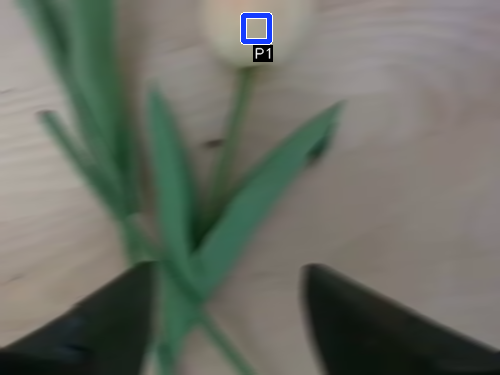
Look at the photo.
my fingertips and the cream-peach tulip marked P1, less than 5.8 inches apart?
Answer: Yes
